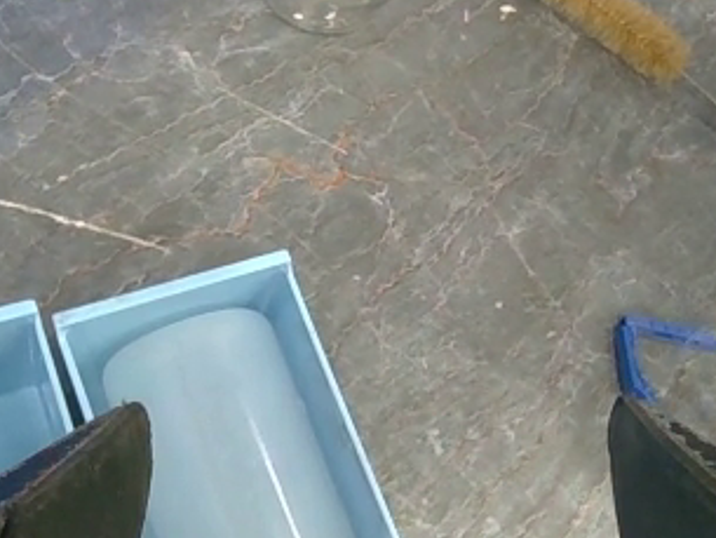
Point (x=496, y=510): less than 0.64 m from camera?
1. Yes
2. No
1
What distance is point (x=247, y=229) from the camera at?
1. 0.375 m
2. 0.639 m
1
Need depth of point (x=73, y=501) from the camera.
1. 0.239 m
2. 0.112 m
3. 0.511 m
2
Work out how far point (x=156, y=198) is from the camera's viewpoint.
1. 0.549 m
2. 0.370 m
2
Determine whether point (x=515, y=163) is positioned at a distance of less than 0.26 m from the camera.
1. Yes
2. No
2
Is point (x=653, y=534) or point (x=118, y=292) the nearer one?
1. point (x=118, y=292)
2. point (x=653, y=534)
2
